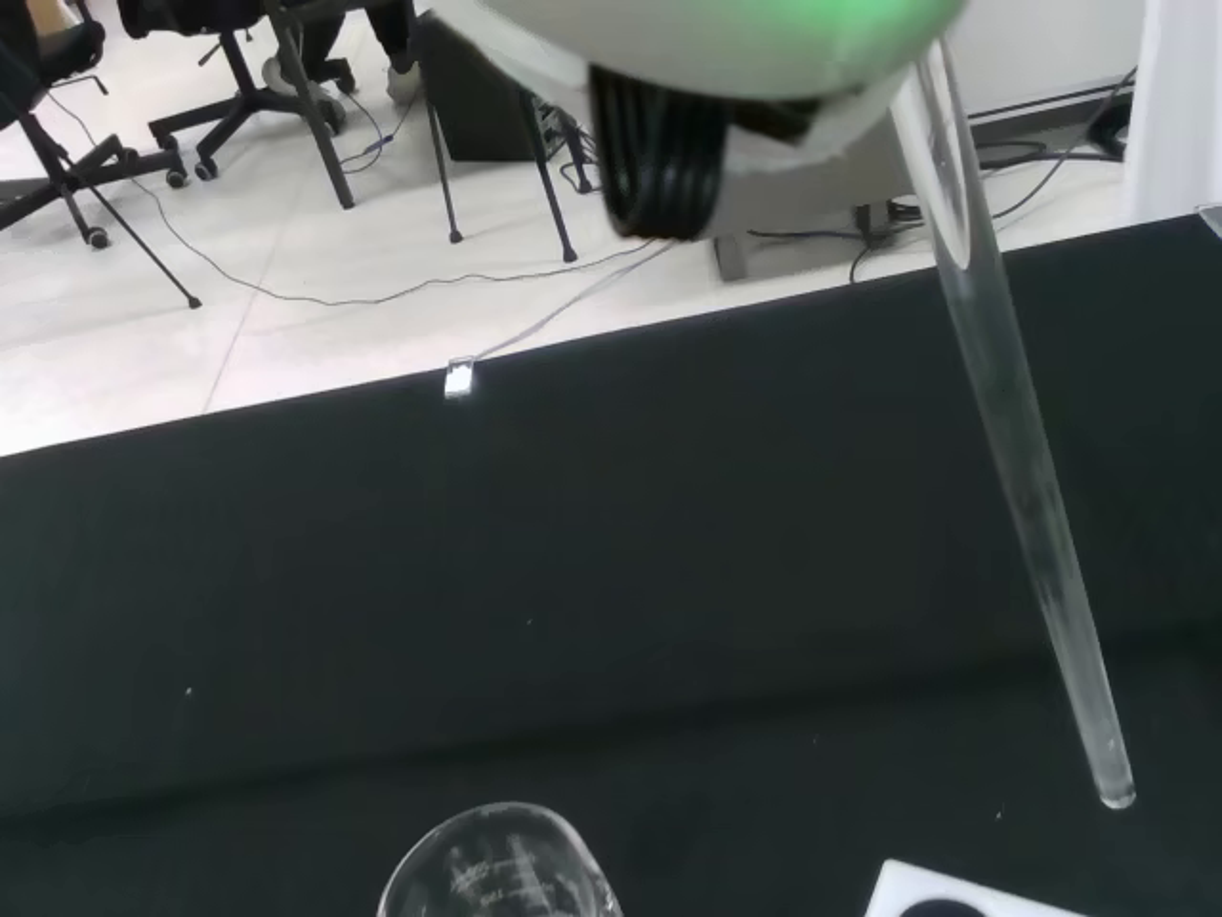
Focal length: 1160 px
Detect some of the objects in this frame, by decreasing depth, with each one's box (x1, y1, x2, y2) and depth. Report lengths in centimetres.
black office chair: [0, 0, 183, 248], 275.5 cm
white cable connector: [445, 357, 475, 399], 80.0 cm
clear glass beaker: [378, 802, 621, 917], 39.5 cm

